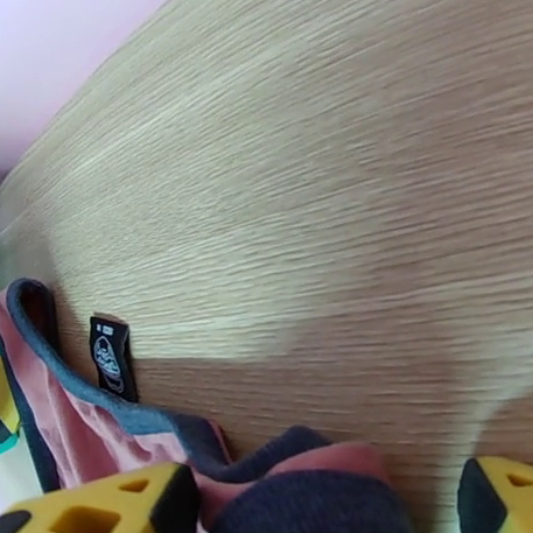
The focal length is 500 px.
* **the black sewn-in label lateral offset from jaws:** Left: 9.1 centimetres
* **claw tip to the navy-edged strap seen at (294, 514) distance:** 1.2 centimetres
